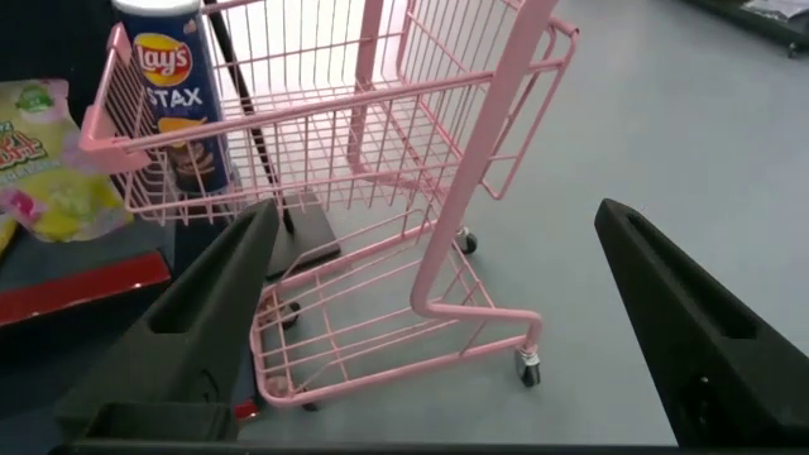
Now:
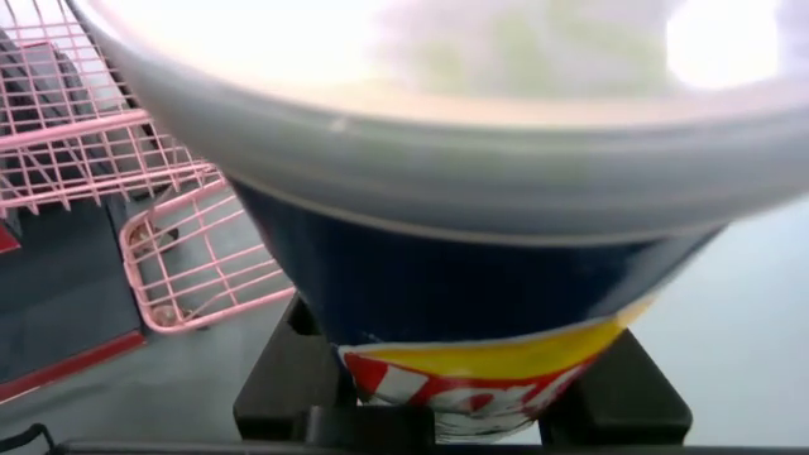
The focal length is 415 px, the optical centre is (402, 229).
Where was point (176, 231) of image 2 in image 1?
[297, 305]
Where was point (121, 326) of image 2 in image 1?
[237, 393]
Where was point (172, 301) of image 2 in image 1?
[286, 371]
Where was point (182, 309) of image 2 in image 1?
[294, 381]
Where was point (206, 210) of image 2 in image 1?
[326, 284]
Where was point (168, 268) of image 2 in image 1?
[287, 338]
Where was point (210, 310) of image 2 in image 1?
[320, 382]
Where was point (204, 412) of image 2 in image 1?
out of view
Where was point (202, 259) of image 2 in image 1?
[318, 335]
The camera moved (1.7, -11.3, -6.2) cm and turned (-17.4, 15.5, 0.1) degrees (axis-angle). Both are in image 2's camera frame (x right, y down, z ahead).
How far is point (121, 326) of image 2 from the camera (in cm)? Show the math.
Match in image 1: (237, 393)
Lens distortion: small
With the camera's turn undone = (237, 393) rotated by (17.4, -15.5, -0.1) degrees = (107, 273)
Disparity in y = 273 - 326 = -53 px
Pixels from centre = 273 - 229 = 44 px
Depth = (focal length × move down - pixels from centre × move ahead) / disparity = (415 × (-11.3) - 44 × (-6.2)) / (-53) = (-4689.5 - (-272.8)) / (-53) = -4416.7 / (-53) = 83.3 cm
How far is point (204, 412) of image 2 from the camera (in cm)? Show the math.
Match in image 1: out of view, so can't triangulate
Estimated depth ≈ 86.3 cm
